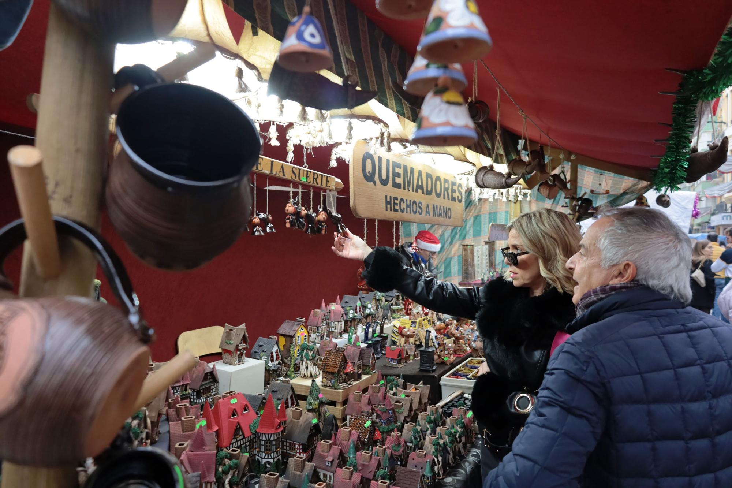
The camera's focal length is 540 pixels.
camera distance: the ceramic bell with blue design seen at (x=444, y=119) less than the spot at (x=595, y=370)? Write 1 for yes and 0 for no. 1
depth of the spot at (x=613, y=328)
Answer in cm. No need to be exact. 91cm.
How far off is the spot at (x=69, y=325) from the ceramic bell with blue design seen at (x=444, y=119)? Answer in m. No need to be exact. 0.49m.
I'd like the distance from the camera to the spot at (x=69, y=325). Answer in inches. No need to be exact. 18in.
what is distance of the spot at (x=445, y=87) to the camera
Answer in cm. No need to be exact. 70cm.
